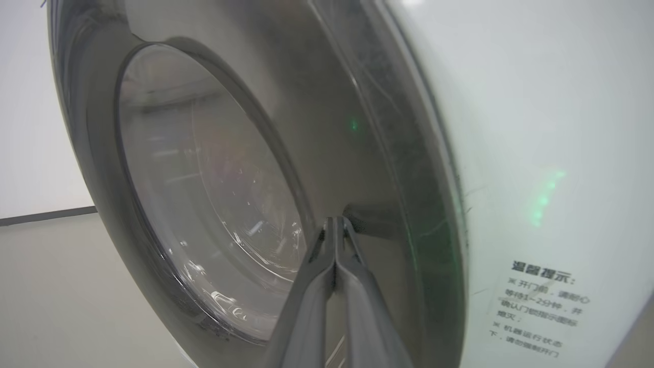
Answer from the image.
The point at (65, 282) lies at roughly 30.1 inches from the camera.
The point at (50, 180) lies at roughly 40.6 inches from the camera.
The point at (119, 304) lies at roughly 27.4 inches from the camera.
